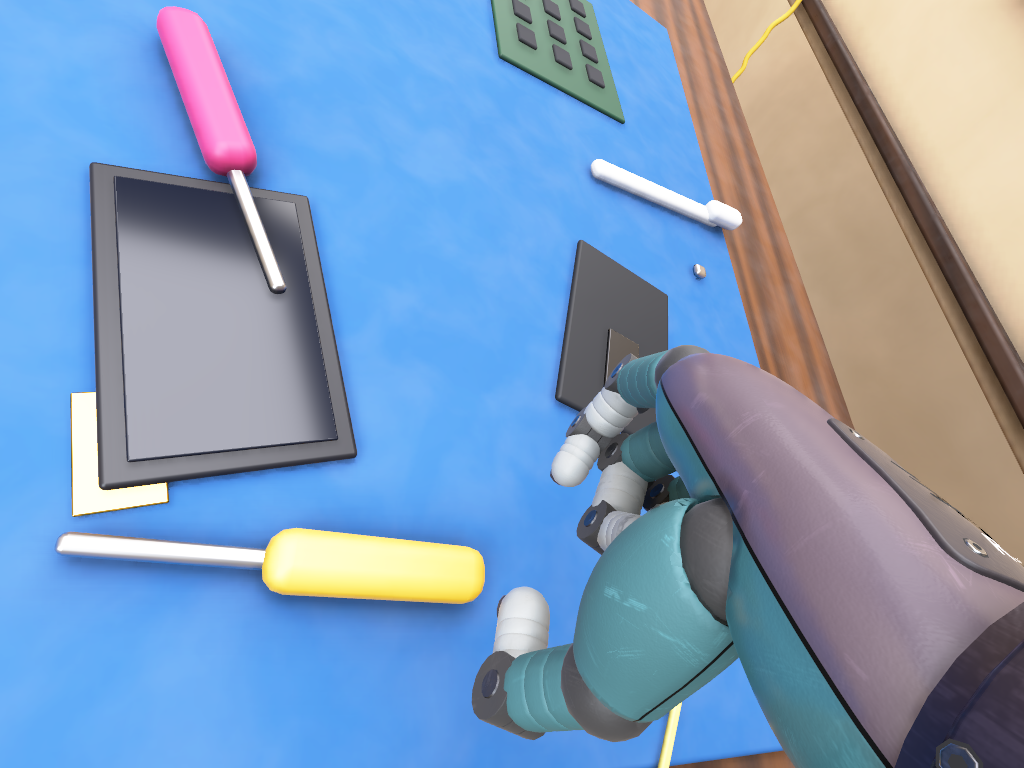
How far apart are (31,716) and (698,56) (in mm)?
1034

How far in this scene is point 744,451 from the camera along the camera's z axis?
0.312ft

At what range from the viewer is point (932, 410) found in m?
1.282

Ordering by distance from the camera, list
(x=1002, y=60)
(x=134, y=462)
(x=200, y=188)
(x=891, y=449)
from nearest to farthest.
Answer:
(x=134, y=462), (x=200, y=188), (x=1002, y=60), (x=891, y=449)

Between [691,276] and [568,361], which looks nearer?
[568,361]

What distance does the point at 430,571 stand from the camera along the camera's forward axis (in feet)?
0.758

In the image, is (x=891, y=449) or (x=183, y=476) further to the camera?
(x=891, y=449)

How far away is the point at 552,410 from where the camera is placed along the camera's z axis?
340 mm

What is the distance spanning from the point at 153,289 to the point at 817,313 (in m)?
1.765

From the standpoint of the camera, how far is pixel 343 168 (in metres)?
0.333

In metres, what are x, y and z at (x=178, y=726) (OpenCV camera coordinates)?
(-0.117, 0.121, 0.184)

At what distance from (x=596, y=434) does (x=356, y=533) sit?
0.126 m

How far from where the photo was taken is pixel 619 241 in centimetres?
46.9

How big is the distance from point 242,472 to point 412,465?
8.0cm

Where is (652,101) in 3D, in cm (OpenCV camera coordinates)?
(17.4, -34.9, 64.4)

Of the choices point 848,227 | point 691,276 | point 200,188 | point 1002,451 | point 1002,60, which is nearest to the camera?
point 200,188

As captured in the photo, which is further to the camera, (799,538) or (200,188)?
(200,188)

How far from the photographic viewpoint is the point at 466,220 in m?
0.373

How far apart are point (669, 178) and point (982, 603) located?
1.919 ft

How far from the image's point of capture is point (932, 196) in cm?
90.6

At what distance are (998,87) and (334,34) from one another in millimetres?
1072

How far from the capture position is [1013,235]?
0.794 meters

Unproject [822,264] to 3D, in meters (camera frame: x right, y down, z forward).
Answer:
(0.970, -0.373, 1.628)
